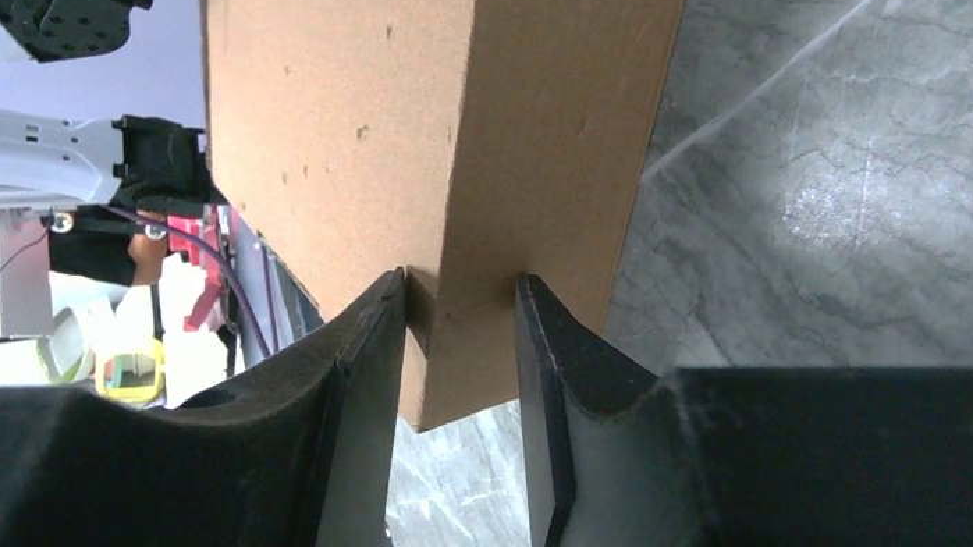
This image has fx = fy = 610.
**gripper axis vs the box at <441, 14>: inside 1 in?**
No.

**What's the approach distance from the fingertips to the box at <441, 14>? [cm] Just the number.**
3.0

